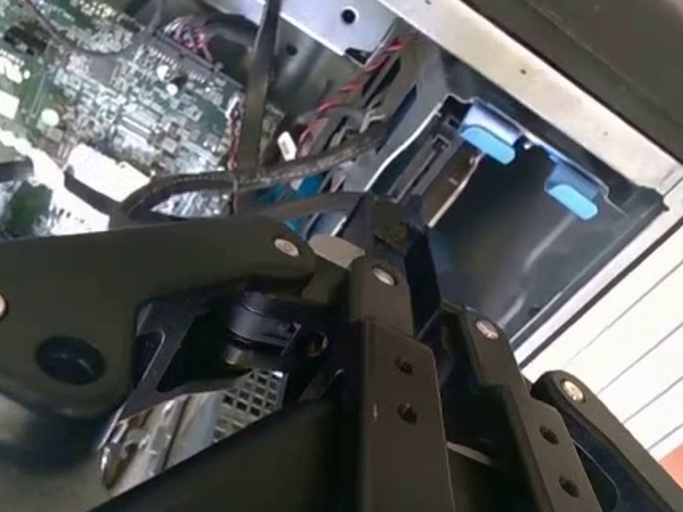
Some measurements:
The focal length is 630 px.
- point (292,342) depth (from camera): 11.0 cm
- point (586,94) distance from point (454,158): 4.2 cm
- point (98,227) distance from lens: 35.5 cm
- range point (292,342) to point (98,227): 27.6 cm
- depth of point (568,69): 14.8 cm
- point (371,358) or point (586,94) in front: Point (371,358)
